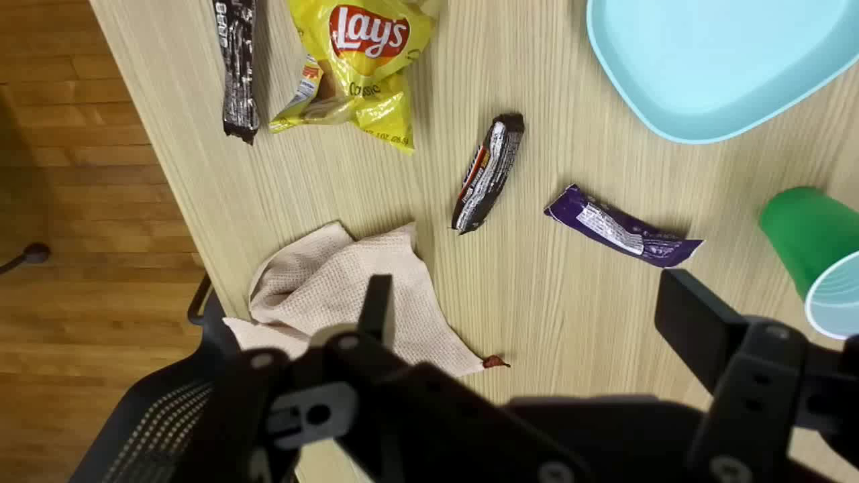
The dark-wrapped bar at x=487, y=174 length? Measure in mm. 124mm
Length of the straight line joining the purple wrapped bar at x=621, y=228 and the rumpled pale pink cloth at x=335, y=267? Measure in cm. 29.0cm
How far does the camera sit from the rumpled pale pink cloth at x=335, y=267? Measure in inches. 20.6in
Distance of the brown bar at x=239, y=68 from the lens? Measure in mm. 416mm
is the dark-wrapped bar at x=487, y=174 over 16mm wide yes
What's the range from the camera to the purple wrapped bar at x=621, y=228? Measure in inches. 18.3in
